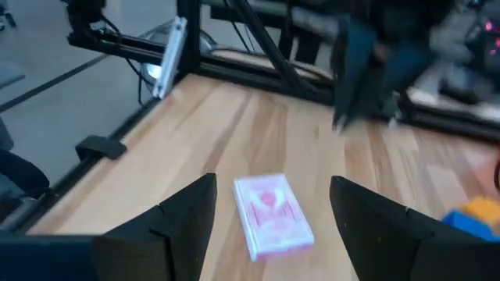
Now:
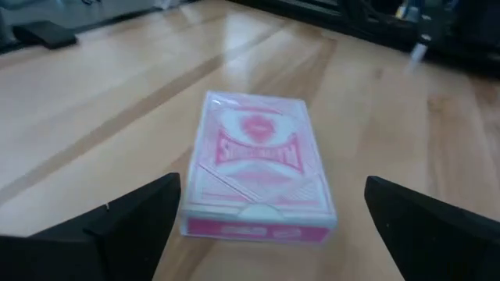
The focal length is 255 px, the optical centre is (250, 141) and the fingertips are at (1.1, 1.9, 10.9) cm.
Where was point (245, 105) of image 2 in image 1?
[258, 186]
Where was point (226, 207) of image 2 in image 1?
[270, 246]
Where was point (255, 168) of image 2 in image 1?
[274, 222]
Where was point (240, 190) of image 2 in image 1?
[273, 236]
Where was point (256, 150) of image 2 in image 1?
[272, 212]
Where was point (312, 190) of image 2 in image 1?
[302, 227]
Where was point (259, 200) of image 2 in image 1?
[282, 239]
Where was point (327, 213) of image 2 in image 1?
[310, 236]
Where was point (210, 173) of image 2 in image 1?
[258, 231]
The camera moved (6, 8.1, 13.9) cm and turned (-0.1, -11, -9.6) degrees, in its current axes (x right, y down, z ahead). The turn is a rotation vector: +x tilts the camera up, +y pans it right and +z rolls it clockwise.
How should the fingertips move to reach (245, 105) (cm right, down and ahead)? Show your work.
Same point in image 1: (258, 186)
Lens distortion: small
Corrected for the turn = (258, 186) rotated by (0.1, 11, 9.6) degrees = (300, 191)
Shift in y = 191 - 105 = 86 px
Pixels from centre = 191 - 141 = 50 px
Depth = (focal length × move down - pixels from centre × move ahead) / shift = (255 × 8.1 - 50 × 13.9) / 86 = (2065.5 - 695) / 86 = 1370.5 / 86 = 15.9 cm
Right of the camera = (x - centre x) × depth / focal length = (245 - 250) × 15.9 / 255 = -0.3 cm
Down from the camera = (y - centre y) × depth / focal length = (105 - 141) × 15.9 / 255 = -2.2 cm
From the fingertips = (right, down, depth) - fingertips = (-0.3, -2.2, 15.9) - (1.1, 1.9, 10.9) = (-1.4, -4.1, 5.0) cm
Between the fingers? no
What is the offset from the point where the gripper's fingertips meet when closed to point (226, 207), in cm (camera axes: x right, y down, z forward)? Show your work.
Same point in image 1: (270, 246)
Lens distortion: small
Corrected for the turn = (270, 246) rotated by (0.1, 11, 9.6) degrees = (302, 254)
Shift in x = 302 - 226 = 76 px
Pixels from centre = 302 - 250 = 52 px
Depth = (focal length × move right - pixels from centre × move ahead) / shift = (255 × 6 - 52 × 13.9) / 76 = (1530 - 722.8) / 76 = 807.2 / 76 = 10.6 cm
Right of the camera = (x - centre x) × depth / focal length = (226 - 250) × 10.6 / 255 = -1.0 cm
Down from the camera = (y - centre y) × depth / focal length = (207 - 141) × 10.6 / 255 = 2.7 cm
From the fingertips = (right, down, depth) - fingertips = (-1.0, 2.7, 10.6) - (1.1, 1.9, 10.9) = (-2.1, 0.8, -0.3) cm
Between the fingers? maybe
